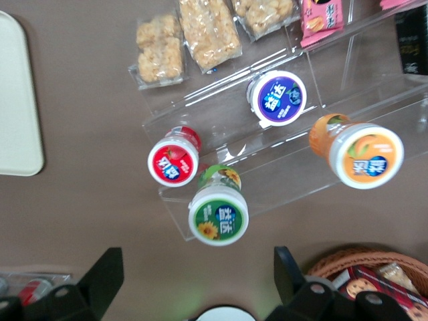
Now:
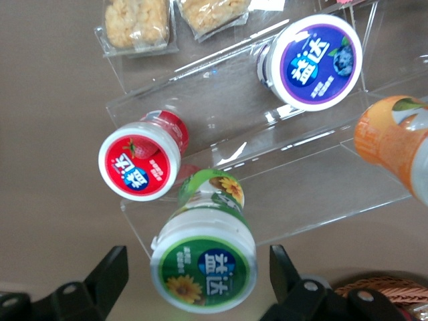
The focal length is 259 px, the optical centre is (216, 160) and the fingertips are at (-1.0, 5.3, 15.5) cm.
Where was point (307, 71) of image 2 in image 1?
[274, 103]
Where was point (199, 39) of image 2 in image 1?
[205, 73]
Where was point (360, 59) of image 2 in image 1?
[305, 95]
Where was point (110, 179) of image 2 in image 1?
[155, 173]
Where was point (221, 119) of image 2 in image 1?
[223, 130]
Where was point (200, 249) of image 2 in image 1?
[216, 206]
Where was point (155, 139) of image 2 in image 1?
[183, 147]
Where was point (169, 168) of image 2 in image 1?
[192, 164]
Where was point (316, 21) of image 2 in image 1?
[277, 74]
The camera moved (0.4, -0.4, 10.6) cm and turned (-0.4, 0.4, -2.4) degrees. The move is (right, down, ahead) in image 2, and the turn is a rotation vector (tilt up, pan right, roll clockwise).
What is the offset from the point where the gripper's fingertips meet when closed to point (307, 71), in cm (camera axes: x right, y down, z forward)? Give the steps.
Match in image 1: (274, 103)
Lens distortion: small
Without the rotation = (274, 103) rotated by (0.4, -0.4, 2.4) degrees = (275, 104)
Disparity in y = 104 − 71 = 33 px
Pixels from centre = 104 − 160 = -56 px
Depth = (focal length × move down − pixels from centre × move ahead) ÷ disparity = (259 × (-0.4) − (-56) × 10.6) ÷ 33 = (-103.6 − (-593.6)) ÷ 33 = 490 ÷ 33 = 14.8 cm
Right of the camera ≈ 5.3 cm
Down from the camera ≈ -5.2 cm
Offset = (right, down, depth) − fingertips = (5.3, -5.2, 14.8) − (-1.0, 5.3, 15.5) = (6.3, -10.5, -0.7) cm
If I closed now, would that point be between the fingertips? no
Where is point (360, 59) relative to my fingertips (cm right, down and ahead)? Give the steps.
Match in image 1: (305, 95)
Lens distortion: small
Without the rotation = (305, 95) rotated by (0.4, -0.4, 2.4) degrees = (306, 97)
Disparity in x = 306 − 360 = -54 px
Pixels from centre = 306 − 216 = 90 px
Depth = (focal length × move right − pixels from centre × move ahead) ÷ disparity = (259 × 0.4 − 90 × 10.6) ÷ (-54) = (103.6 − 954) ÷ (-54) = -850.4 ÷ (-54) = 15.7 cm
Right of the camera = (x − centre x) × depth ÷ focal length = (360 − 216) × 15.7 ÷ 259 = 8.7 cm
Down from the camera = (y − centre y) × depth ÷ focal length = (59 − 160) × 15.7 ÷ 259 = -6.1 cm
Offset = (right, down, depth) − fingertips = (8.7, -6.1, 15.7) − (-1.0, 5.3, 15.5) = (9.7, -11.4, 0.2) cm
If I closed now, would that point be between the fingertips? no
